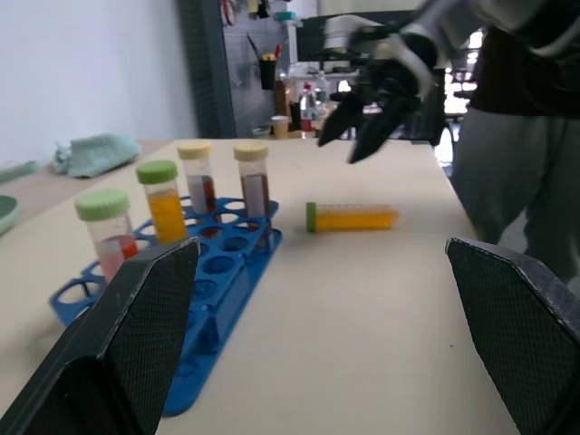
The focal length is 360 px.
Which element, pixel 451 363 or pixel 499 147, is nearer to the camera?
pixel 451 363

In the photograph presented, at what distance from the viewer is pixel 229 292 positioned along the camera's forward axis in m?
0.282

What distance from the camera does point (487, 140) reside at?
84.3cm

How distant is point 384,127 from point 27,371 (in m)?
0.373

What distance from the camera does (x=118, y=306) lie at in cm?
6.3

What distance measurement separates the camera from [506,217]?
0.880 m

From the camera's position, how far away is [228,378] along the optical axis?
25.0 centimetres

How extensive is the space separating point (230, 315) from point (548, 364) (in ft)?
0.809

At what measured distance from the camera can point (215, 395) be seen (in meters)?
0.238

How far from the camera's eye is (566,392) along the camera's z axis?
61 millimetres

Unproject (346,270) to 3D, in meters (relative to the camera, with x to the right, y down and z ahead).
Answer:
(0.056, 0.050, 0.359)

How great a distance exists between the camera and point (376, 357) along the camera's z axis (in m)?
0.259

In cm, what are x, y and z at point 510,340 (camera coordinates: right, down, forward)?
(4.5, 2.5, 7.3)

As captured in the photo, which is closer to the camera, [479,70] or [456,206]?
[456,206]

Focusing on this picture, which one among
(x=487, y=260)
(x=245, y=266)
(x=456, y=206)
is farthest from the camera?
(x=456, y=206)

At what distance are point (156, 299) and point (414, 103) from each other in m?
0.346

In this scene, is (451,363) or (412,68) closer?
(451,363)

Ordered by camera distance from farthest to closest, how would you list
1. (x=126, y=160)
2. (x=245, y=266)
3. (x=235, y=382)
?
1. (x=126, y=160)
2. (x=245, y=266)
3. (x=235, y=382)

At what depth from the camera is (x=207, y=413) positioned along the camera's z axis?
22.7 centimetres

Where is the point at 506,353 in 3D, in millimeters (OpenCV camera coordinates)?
(45, 28, 74)

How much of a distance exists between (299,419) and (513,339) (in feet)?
0.600

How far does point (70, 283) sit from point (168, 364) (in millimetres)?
261

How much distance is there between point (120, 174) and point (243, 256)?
19.82 inches
